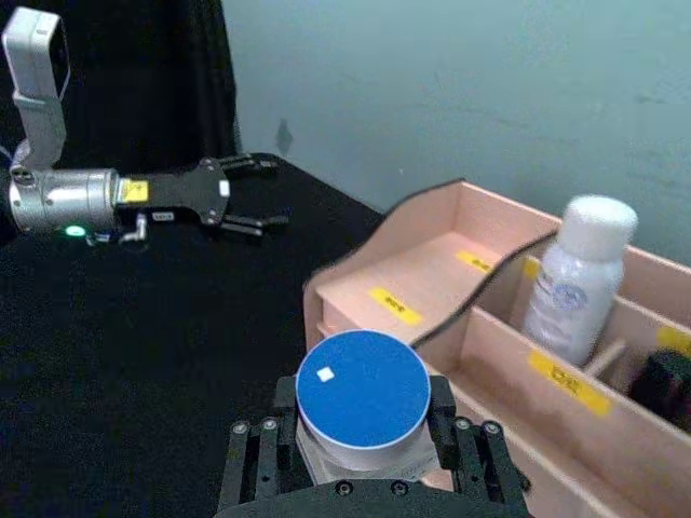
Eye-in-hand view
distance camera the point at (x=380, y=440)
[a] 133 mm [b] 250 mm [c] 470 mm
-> [a] 133 mm
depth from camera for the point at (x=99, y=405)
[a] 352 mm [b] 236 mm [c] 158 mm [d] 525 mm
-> [a] 352 mm
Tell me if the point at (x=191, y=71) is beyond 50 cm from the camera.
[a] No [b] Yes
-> [b] Yes
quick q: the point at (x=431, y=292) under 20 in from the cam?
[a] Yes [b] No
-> [a] Yes
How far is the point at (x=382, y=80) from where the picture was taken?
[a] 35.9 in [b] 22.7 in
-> [b] 22.7 in
